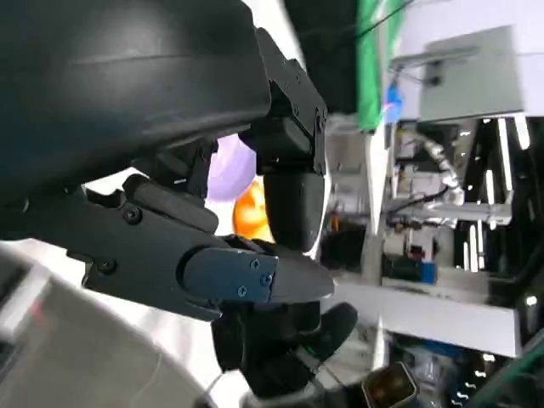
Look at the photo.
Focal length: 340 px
Query: What is the depth value of the surface at (332, 124)? (Unit: feet) A rough figure will do.
Result: 4
Query: I'd like to know the distance between the surface at (251, 177) and the surface at (94, 385). (Unit: feet) A rough figure will do.
Result: 3
Query: Quick one: the surface at (410, 314) or the surface at (417, 343), which is farther out from the camera?
Result: surface at (417, 343)
Query: How far does the camera sit from the surface at (476, 276)? (Unit: feet) A rough figure will do.
Result: 14
Query: How much distance separates the camera from the surface at (457, 183)? (Unit: feet) A rough figure will do.
Result: 8
Query: Work out how much farther the surface at (94, 385) lies from the camera than the surface at (251, 177) does. (Unit: feet) A rough figure will do.
Result: 2
